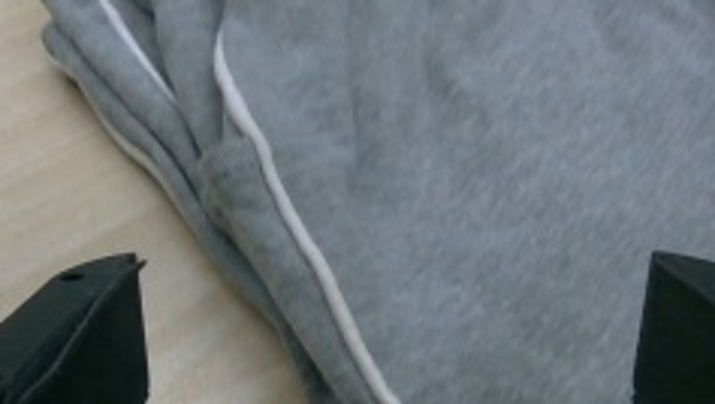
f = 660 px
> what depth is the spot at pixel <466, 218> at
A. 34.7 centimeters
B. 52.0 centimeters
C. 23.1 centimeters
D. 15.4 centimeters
D. 15.4 centimeters
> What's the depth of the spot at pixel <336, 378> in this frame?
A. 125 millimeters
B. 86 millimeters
A. 125 millimeters
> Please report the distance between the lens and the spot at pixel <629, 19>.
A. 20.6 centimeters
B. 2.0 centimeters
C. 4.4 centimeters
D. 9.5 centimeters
A. 20.6 centimeters
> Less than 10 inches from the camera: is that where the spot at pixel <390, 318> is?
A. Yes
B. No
A. Yes
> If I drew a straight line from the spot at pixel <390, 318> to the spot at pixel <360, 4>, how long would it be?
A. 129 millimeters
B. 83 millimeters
B. 83 millimeters
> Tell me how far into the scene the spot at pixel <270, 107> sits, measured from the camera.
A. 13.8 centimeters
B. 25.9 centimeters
A. 13.8 centimeters
